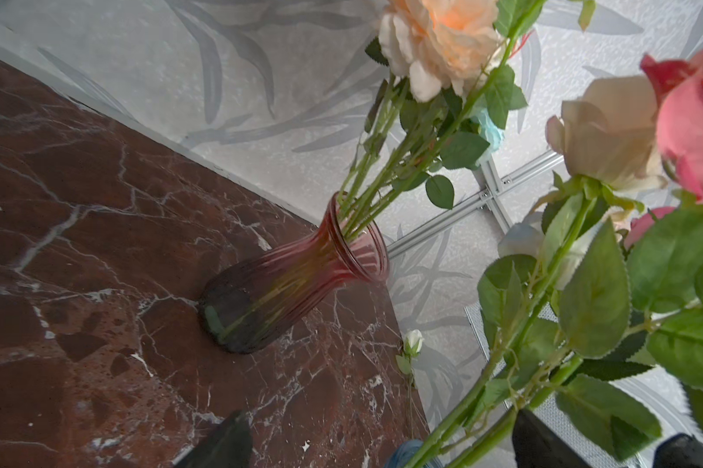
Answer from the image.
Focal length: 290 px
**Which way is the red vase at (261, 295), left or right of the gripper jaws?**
Left, no doubt.

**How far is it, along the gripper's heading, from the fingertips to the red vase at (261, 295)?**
The red vase at (261, 295): 20.6 cm.

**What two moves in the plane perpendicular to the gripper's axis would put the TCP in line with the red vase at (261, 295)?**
It's 12.9 cm to the left and 9.0 cm down.

